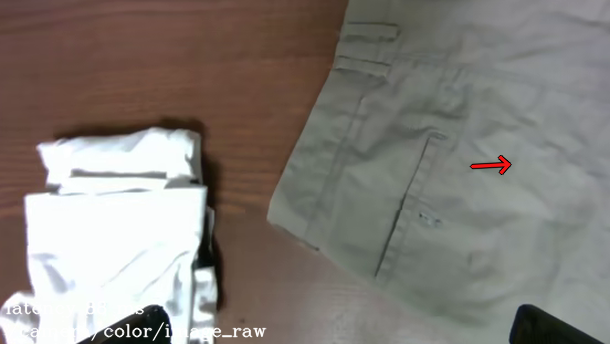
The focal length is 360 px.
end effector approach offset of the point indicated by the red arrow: 226 mm
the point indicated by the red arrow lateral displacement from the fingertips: 154 mm right
